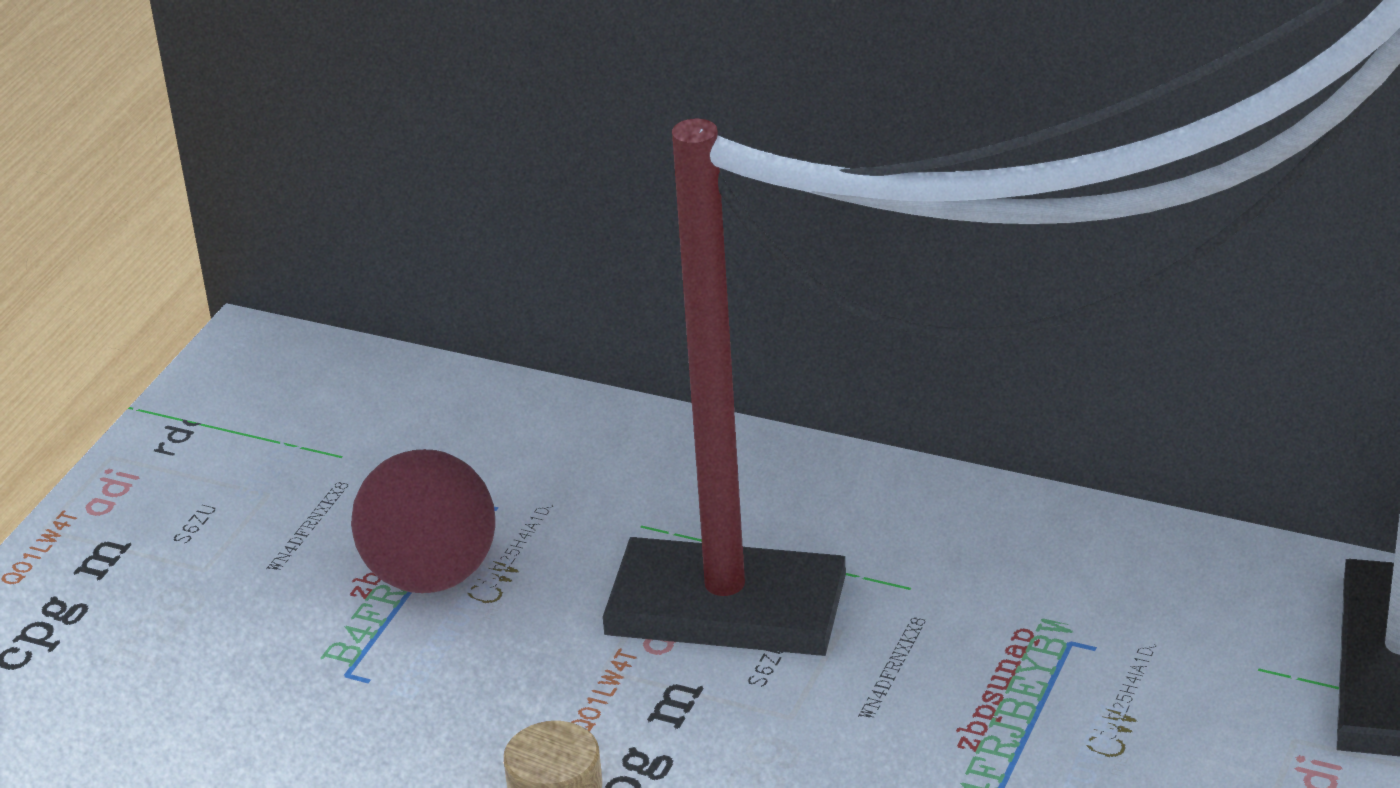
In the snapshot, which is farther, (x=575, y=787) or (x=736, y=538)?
(x=736, y=538)

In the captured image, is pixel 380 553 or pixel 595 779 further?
pixel 380 553

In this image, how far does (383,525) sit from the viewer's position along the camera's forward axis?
132.3 cm

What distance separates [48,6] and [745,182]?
2.440 metres

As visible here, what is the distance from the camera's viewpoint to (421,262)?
4.881 ft

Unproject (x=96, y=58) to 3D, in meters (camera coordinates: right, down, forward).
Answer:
(-0.730, -0.406, 3.523)

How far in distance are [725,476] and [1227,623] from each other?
23.8 cm

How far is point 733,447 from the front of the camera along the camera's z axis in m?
1.281

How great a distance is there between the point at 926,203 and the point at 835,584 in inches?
8.78

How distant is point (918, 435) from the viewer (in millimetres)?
1421

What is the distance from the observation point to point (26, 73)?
3.503 metres

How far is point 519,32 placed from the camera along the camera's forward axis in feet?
4.512

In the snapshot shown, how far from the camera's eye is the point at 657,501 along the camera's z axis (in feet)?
4.618

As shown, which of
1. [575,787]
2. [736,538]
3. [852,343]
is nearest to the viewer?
[575,787]

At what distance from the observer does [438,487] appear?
1325 millimetres

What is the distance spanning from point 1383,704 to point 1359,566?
9.1 centimetres

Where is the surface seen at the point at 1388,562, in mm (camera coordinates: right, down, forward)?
(312, 76, 1319)
